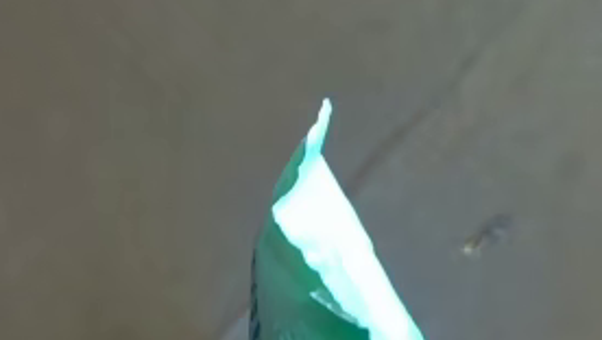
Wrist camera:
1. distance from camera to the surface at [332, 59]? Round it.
24 centimeters
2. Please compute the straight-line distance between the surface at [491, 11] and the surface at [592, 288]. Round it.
10 centimeters
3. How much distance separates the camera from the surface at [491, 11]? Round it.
22 centimeters
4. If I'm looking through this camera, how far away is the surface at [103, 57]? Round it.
26 centimeters
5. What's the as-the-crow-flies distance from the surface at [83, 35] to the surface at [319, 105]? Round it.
9 centimeters
